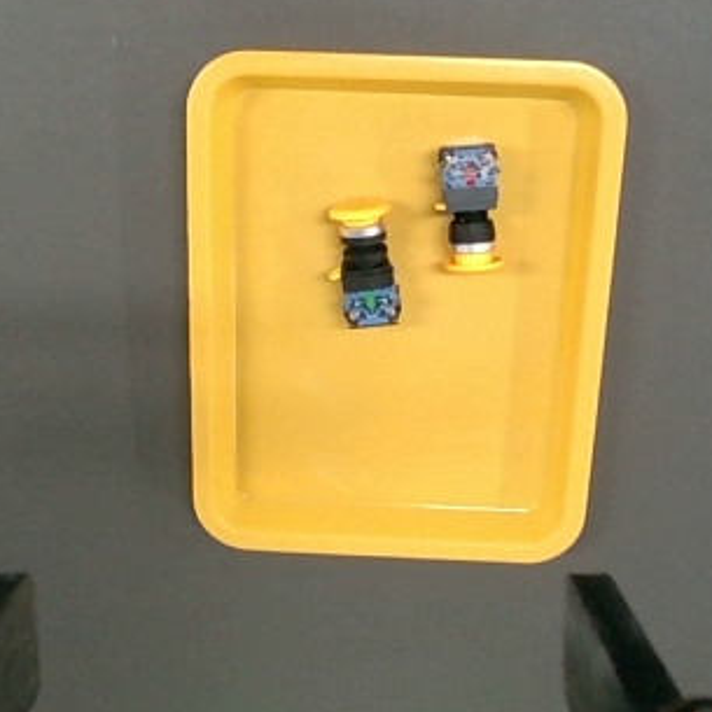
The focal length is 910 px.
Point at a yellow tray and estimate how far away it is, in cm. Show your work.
Location: (433, 435)
Opposite edges: (387, 553), (409, 57)
Size in the image = √((409 - 387)² + (553 - 57)²) = 496 px
Real size ≈ 33.4 cm
Depth = focal length × real size / size in the image = 910 × 33.4 / 496 = 61.3 cm
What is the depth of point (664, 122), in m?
0.570
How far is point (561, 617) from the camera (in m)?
0.658
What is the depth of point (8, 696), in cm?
14.0
